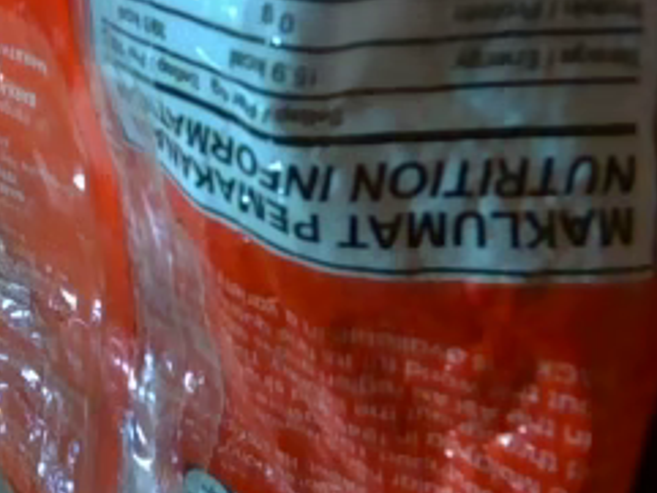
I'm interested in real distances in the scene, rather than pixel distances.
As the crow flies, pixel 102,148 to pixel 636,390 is 4.6 centimeters.
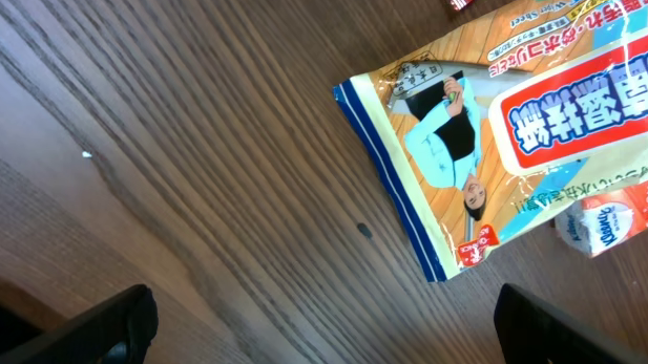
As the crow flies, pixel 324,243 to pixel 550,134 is 14.4 centimeters.
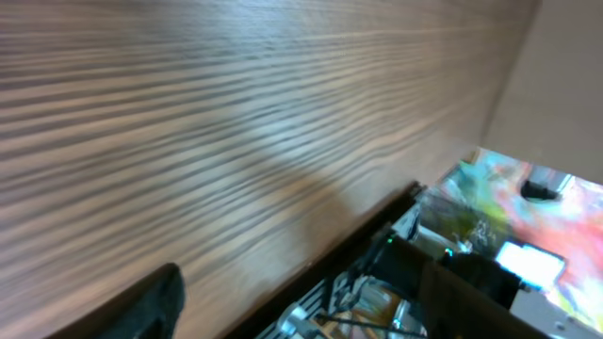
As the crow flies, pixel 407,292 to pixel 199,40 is 33.2 centimeters.
